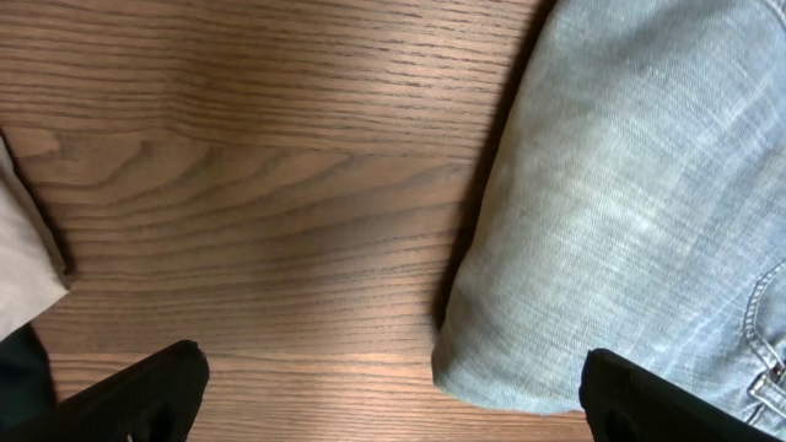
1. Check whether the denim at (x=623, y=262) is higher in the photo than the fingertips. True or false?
True
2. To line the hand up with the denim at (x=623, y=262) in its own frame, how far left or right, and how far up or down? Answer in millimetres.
112 mm right, 30 mm down
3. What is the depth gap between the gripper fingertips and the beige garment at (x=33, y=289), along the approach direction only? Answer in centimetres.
7.9 cm
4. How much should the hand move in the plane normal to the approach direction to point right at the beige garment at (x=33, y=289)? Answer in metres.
0.166 m left, 0.036 m down
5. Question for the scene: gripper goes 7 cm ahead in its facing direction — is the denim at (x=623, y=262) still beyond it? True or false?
True
